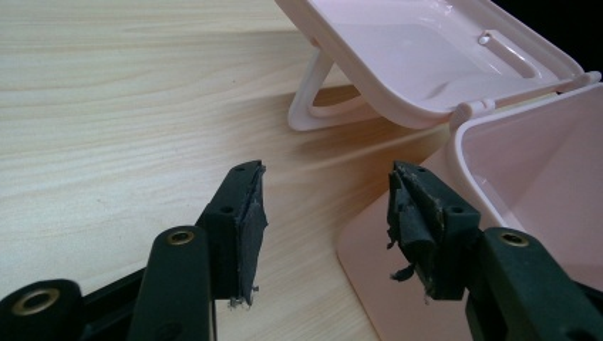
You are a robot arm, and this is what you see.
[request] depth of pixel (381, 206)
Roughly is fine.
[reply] Approximately 18 cm.
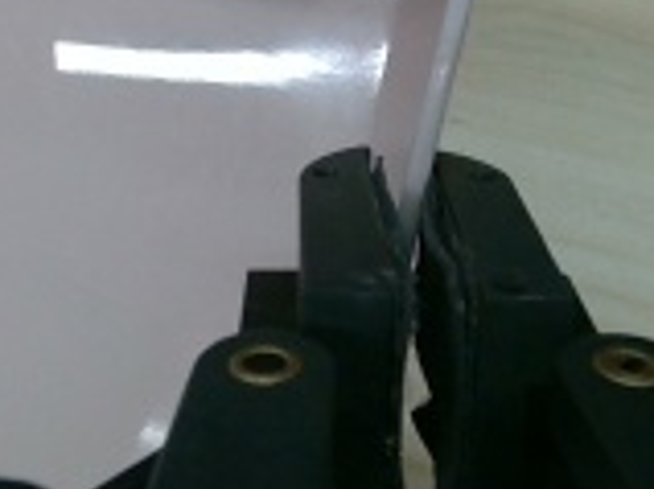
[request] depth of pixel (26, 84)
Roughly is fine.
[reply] Approximately 18 cm.
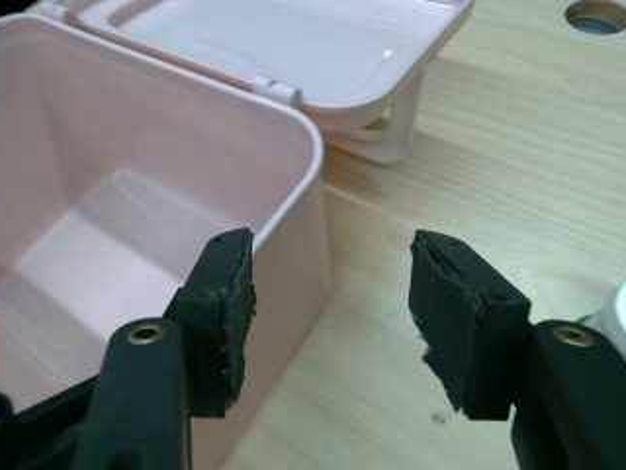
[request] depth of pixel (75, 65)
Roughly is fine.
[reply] Approximately 23 cm.
